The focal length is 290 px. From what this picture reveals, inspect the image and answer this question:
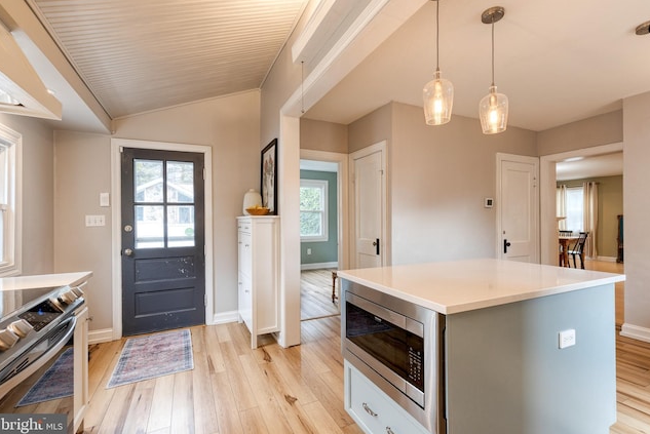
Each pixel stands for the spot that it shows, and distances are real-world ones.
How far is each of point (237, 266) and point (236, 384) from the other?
4.76 feet

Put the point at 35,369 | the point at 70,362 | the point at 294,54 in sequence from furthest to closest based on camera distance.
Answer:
the point at 294,54
the point at 70,362
the point at 35,369

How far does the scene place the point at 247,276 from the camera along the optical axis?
2861 millimetres

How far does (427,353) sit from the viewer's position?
1097 mm

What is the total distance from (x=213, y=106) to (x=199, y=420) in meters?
2.98

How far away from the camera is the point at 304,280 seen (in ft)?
18.9

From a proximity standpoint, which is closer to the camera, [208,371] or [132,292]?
[208,371]

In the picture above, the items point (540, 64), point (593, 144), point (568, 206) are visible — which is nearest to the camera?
point (540, 64)

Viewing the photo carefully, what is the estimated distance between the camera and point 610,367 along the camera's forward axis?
150cm

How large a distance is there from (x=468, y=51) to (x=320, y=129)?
6.35 ft

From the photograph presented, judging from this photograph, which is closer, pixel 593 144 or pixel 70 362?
pixel 70 362

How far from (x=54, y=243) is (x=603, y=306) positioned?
4.13 metres

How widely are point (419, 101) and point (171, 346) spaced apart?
3.56 metres

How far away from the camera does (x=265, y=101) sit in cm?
328

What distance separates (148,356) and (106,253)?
3.68 ft

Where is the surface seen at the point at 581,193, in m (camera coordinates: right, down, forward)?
(7.43, -0.68, 8.45)

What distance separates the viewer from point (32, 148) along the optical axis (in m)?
2.35

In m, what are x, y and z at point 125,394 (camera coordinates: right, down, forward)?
(-1.37, 1.23, 2.00)

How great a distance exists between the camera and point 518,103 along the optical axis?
334 centimetres

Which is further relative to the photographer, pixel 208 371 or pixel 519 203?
pixel 519 203

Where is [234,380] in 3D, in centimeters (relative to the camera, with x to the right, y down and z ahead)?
(-68, 124, 220)

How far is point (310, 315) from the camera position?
367 centimetres

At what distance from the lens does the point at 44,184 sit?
2.55 m
